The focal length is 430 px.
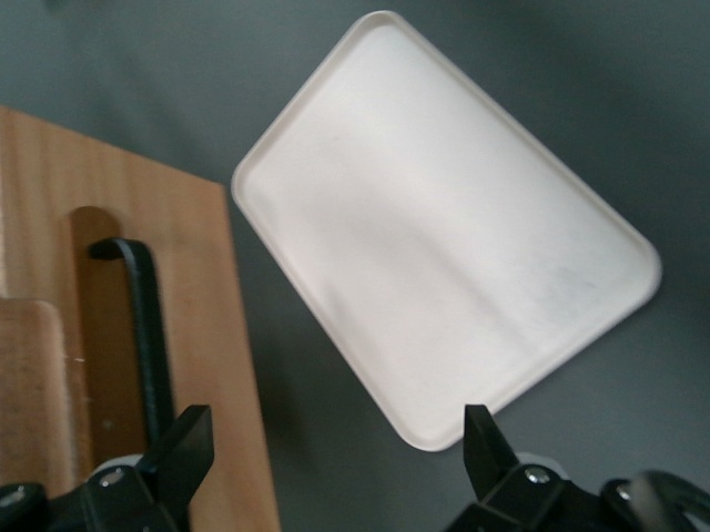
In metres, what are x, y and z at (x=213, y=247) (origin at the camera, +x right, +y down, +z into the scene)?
(-0.107, -0.014, 0.311)

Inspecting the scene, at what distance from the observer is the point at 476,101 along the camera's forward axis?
0.40 meters

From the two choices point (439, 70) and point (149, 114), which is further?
point (149, 114)

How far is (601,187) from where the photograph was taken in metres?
0.35

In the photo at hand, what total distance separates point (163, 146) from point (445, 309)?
44.1 cm

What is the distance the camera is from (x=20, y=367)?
0.667 feet

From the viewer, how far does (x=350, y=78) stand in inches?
18.10

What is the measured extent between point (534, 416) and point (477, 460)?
284mm

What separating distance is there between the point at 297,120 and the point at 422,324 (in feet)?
0.88

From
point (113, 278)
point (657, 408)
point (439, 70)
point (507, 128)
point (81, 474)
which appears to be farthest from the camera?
point (439, 70)

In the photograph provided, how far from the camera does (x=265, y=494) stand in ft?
0.90

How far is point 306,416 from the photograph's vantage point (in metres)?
0.47

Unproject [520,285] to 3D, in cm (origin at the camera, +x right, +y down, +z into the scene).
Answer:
(14.2, 1.7, 37.6)

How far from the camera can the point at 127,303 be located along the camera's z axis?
222 mm

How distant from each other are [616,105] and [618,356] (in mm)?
206

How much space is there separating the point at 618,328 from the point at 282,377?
1.104ft

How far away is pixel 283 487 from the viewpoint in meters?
0.47

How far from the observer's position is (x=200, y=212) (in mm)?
313

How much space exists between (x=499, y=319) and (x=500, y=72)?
227mm

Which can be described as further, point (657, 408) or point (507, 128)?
point (507, 128)

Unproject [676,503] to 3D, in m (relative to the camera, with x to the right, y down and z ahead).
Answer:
(0.063, 0.047, 0.085)

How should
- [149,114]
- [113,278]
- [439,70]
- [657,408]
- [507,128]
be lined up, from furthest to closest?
[149,114], [439,70], [507,128], [657,408], [113,278]

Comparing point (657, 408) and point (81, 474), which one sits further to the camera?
point (657, 408)
